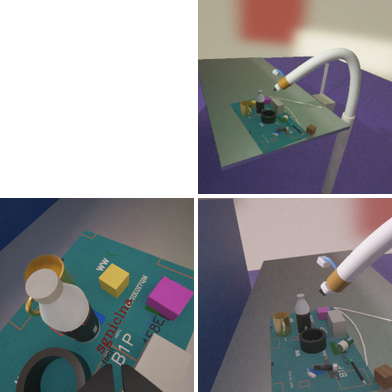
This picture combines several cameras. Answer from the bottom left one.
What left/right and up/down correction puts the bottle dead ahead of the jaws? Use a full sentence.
The gripper is lined up with the bottle once it moves 0.049m to the left and 0.018m up.

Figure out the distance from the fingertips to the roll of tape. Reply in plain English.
Straight-line range from the fingertips to the roll of tape: 0.180m.

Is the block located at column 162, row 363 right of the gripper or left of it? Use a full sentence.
Horizontally, the block located at column 162, row 363 is offset from the gripper to the right.

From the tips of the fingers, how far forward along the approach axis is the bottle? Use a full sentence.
The bottle lies ahead of the gripper tips, along the gripper axis, by 0.058m.

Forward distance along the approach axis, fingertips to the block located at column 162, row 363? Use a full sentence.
In the gripper's forward direction, the gap from the tips to the block located at column 162, row 363 measures 0.068m.

